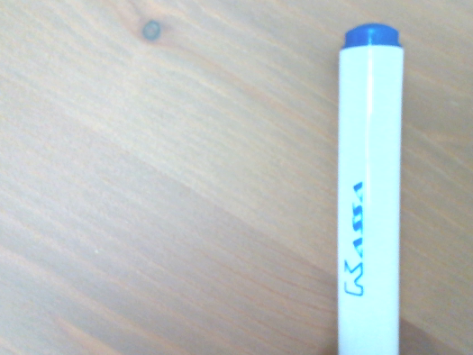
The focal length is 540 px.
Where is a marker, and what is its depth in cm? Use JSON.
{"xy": [370, 152], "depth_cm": 13.3}
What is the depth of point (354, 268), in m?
0.136
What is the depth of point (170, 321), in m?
0.150
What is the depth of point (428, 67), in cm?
15.1
